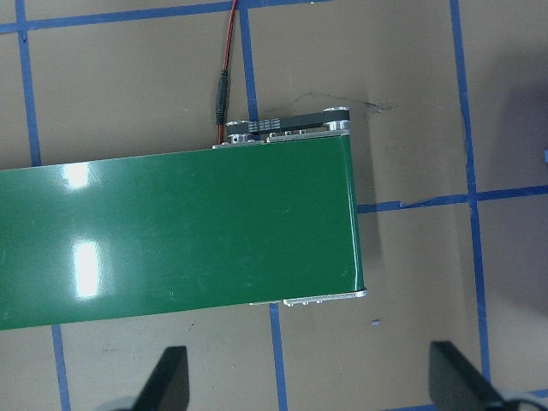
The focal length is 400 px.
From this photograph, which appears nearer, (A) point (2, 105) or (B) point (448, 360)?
(B) point (448, 360)

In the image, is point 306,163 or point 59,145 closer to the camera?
point 306,163

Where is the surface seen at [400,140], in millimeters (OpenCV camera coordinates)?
(137, -70, 448)

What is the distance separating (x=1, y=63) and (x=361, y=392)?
0.545m

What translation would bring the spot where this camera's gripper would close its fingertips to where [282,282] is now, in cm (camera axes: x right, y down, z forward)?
(-0.8, 1.6, 21.8)

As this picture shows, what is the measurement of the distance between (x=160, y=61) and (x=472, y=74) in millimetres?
350

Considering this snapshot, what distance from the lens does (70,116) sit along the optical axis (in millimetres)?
432

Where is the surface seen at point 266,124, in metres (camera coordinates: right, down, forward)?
(-0.012, -0.077, 0.387)

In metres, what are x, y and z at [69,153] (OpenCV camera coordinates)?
(-0.229, -0.054, 0.433)

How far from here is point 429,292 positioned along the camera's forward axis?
1.495ft

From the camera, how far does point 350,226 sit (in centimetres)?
38.0

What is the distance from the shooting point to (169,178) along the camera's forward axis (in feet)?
1.220

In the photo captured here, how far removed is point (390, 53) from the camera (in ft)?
1.456

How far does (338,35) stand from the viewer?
441 millimetres

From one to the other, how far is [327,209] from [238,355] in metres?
0.204

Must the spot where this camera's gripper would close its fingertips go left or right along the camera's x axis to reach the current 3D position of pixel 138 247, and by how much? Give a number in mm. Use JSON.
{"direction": "left", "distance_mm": 143}

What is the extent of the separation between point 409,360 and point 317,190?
0.240 m

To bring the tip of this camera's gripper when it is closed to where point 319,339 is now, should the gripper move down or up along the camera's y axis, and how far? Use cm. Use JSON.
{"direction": "down", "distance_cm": 9.6}

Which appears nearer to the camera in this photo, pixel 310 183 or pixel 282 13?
pixel 310 183

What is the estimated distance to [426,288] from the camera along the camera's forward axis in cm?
45.6

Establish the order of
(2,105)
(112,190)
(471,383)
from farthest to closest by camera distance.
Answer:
1. (2,105)
2. (112,190)
3. (471,383)

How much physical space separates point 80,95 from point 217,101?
150 mm

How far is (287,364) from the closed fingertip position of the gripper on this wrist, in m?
0.317

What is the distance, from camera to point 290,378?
0.452 m

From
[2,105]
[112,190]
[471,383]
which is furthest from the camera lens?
[2,105]

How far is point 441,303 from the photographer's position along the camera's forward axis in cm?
45.7

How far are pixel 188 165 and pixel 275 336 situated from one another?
0.219 metres
